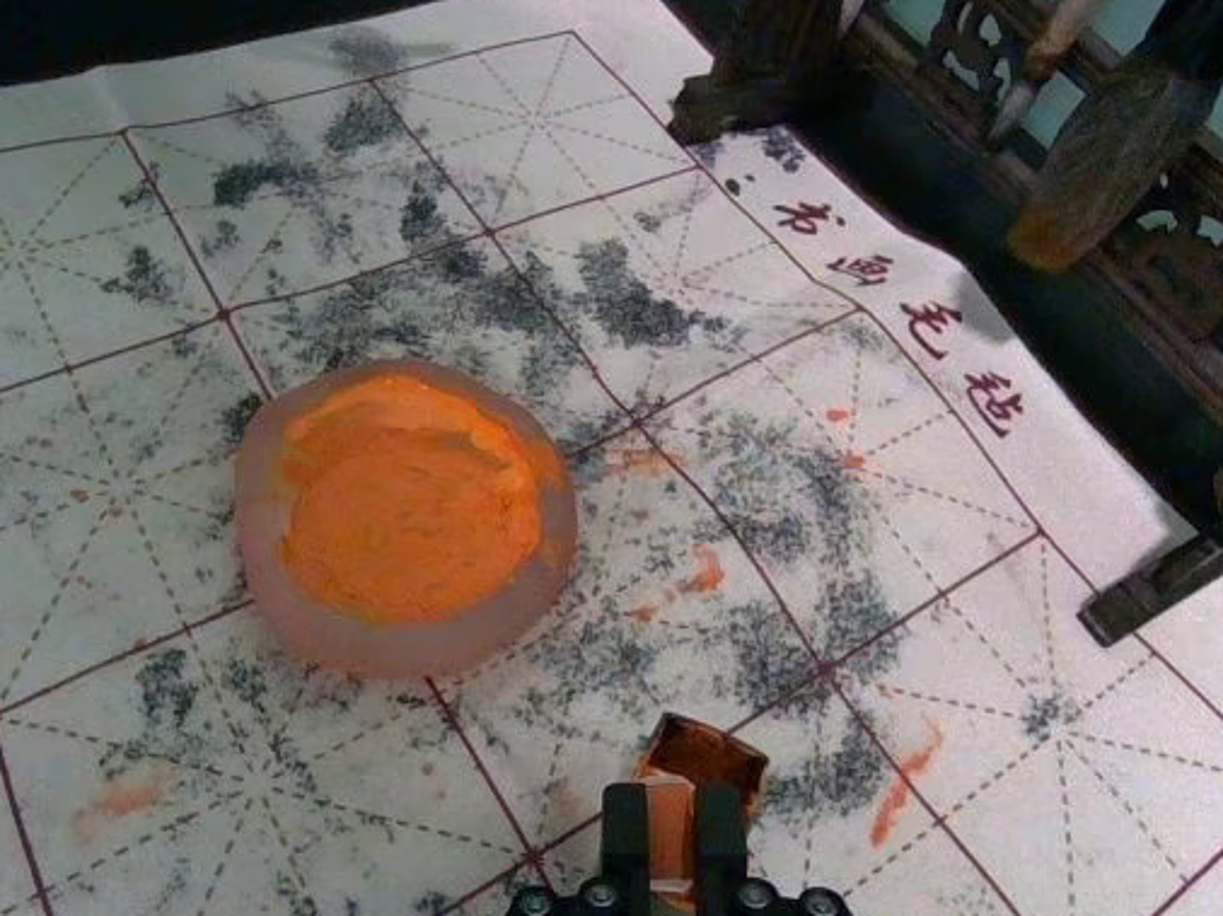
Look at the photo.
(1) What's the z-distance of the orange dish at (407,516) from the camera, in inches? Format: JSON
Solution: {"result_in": 10.5}
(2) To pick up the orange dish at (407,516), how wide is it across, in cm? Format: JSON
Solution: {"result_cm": 9.2}
